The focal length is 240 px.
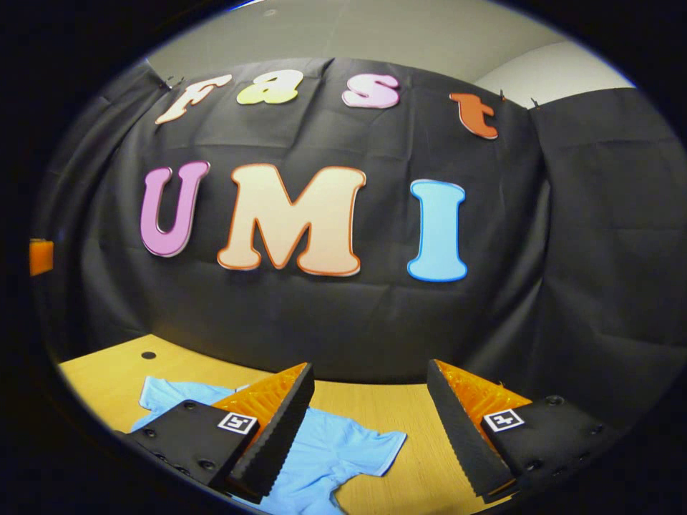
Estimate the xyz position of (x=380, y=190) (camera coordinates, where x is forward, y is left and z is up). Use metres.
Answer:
(0.565, -0.092, 0.198)

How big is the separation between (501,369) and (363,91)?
120.7 cm

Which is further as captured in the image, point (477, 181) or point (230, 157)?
point (477, 181)

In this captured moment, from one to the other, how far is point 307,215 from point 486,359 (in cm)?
72.3

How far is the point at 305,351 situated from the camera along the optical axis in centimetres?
53.7

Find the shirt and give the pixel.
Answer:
(333,447)

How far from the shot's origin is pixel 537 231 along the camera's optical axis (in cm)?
60.0

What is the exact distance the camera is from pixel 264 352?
0.54 m

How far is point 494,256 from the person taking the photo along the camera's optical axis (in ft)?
1.82

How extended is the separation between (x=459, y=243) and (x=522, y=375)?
629 mm

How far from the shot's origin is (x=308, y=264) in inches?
20.85

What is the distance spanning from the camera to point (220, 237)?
517 millimetres

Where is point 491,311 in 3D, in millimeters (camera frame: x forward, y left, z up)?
(558, -434, -183)

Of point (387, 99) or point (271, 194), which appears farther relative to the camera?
point (387, 99)

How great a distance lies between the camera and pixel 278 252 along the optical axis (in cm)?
52.6

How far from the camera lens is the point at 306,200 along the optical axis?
541mm

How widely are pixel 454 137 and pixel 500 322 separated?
71.4 cm

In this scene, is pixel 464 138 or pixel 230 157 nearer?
pixel 230 157
